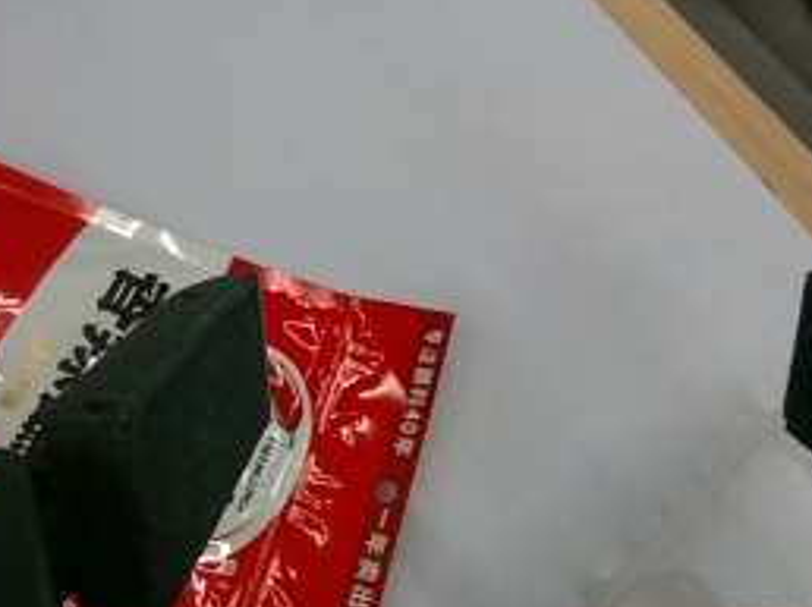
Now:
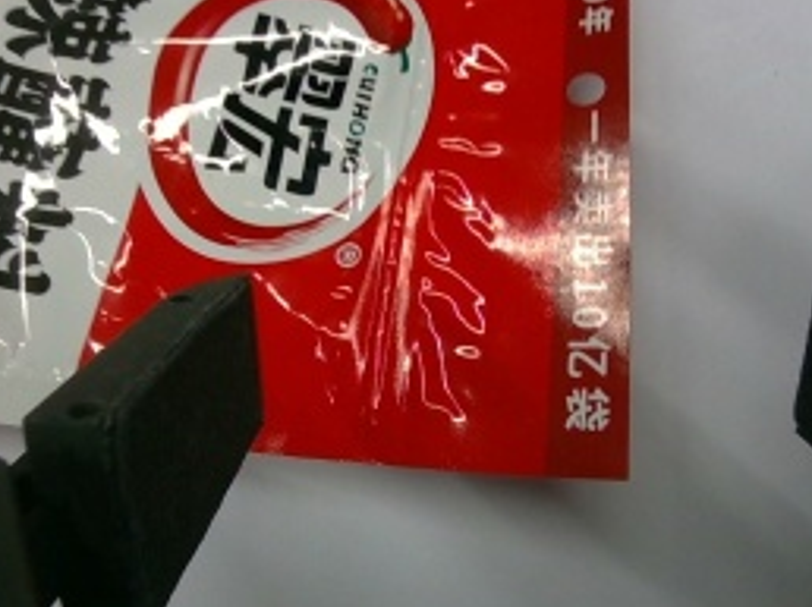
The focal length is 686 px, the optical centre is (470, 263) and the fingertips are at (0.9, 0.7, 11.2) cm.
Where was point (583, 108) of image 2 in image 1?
[380, 505]
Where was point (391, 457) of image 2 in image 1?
out of view
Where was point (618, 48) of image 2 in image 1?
[409, 471]
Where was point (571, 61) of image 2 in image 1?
[382, 471]
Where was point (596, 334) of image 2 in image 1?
out of view
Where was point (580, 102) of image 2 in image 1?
[380, 500]
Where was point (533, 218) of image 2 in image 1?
[337, 565]
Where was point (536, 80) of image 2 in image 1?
[360, 478]
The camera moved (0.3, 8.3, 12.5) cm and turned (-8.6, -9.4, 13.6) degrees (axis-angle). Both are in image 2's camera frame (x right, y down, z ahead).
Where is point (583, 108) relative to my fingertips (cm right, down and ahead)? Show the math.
Match in image 1: (380, 505)
Lens distortion: small
Without the rotation = (380, 505) rotated by (8.6, 9.4, -13.6) degrees = (539, 395)
Parallax in y = 395 - 108 = 287 px
Pixels from centre = 395 - 263 = 132 px
Depth = (focal length * move down - pixels from centre * move ahead) / parallax = (686 * 8.3 - 132 * 12.5) / 287 = (5693.8 - 1650) / 287 = 4043.8 / 287 = 14.1 cm
Right of the camera = (x - centre x) * depth / focal length = (583 - 470) * 14.1 / 686 = 2.3 cm
Down from the camera = (y - centre y) * depth / focal length = (108 - 263) * 14.1 / 686 = -3.2 cm
From the fingertips = (right, down, depth) - fingertips = (2.3, -3.2, 14.1) - (0.9, 0.7, 11.2) = (1.4, -3.9, 2.9) cm
Between the fingers? no
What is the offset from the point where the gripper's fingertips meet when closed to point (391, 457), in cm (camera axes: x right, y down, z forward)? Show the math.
Match in image 1: out of view, so can't triangulate
Estimated depth ~ 11.9 cm
Right of the camera = (x - centre x) * depth / focal length = (391 - 470) * 11.9 / 686 = -1.4 cm
Down from the camera = (y - centre y) * depth / focal length = (457 - 263) * 11.9 / 686 = 3.4 cm
From the fingertips = (right, down, depth) - fingertips = (-1.4, 3.4, 11.9) - (0.9, 0.7, 11.2) = (-2.3, 2.7, 0.7) cm
Between the fingers? no
